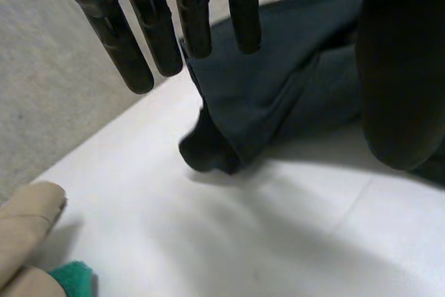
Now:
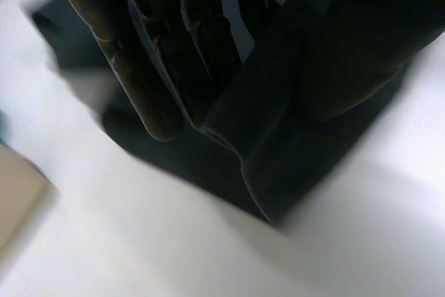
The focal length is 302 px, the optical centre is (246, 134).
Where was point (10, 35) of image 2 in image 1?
[118, 160]
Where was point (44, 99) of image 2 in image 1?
[156, 269]
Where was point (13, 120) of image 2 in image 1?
[105, 295]
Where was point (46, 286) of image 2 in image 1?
out of view
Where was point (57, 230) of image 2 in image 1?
out of view
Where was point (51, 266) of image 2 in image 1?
out of view
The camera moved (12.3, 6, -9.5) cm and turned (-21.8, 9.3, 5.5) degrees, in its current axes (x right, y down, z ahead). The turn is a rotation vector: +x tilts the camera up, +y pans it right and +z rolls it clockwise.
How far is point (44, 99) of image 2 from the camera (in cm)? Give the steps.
In image 1: (156, 269)
Lens distortion: small
Corrected for the turn = (156, 269) rotated by (21.8, -9.3, -5.5) degrees = (118, 160)
Disparity in x = 118 - 44 = 74 px
Pixels from centre = 118 - 246 = -128 px
Depth = (focal length * move right - pixels from centre * move ahead) / disparity = (302 * 12.3 - (-128) * (-9.5)) / 74 = (3714.6 - 1216) / 74 = 2498.6 / 74 = 33.8 cm
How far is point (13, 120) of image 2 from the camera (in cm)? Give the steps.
In image 1: (105, 295)
Lens distortion: small
Corrected for the turn = (105, 295) rotated by (21.8, -9.3, -5.5) degrees = (73, 188)
Disparity in y = 188 - 120 = 68 px
Pixels from centre = 188 - 134 = 54 px
Depth = (focal length * move down - pixels from centre * move ahead) / disparity = (302 * 6 - 54 * (-9.5)) / 68 = (1812 - (-513)) / 68 = 2325 / 68 = 34.2 cm
